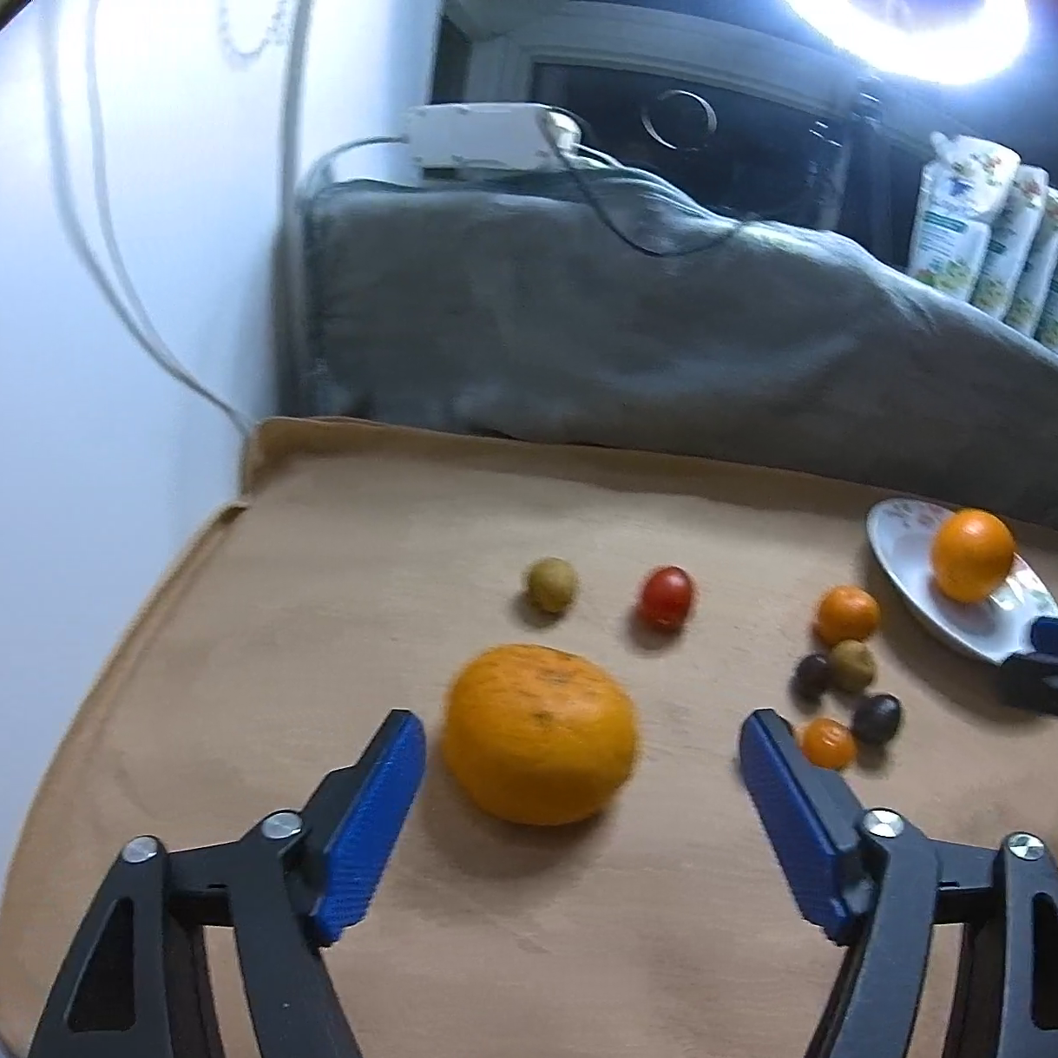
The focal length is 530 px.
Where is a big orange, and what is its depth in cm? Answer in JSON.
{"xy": [539, 734], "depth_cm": 16.4}
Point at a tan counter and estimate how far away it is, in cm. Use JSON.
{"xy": [246, 695], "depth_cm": 20.5}
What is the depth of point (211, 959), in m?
0.117
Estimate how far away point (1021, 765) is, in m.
0.214
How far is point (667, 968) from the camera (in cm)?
14.7
